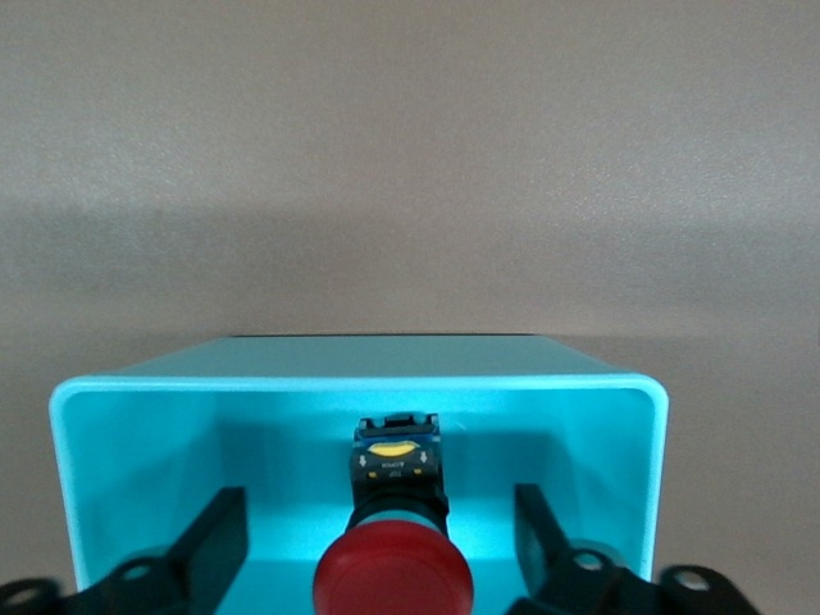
How far left or right should I steer the arm to line up with the red button near (388, 566)?
Answer:
Right by 0.004 m.
Please give the horizontal and the vertical move that line up the jaws with the yellow button near (386, 449).
Answer:
Right by 0.002 m, then up by 0.020 m.
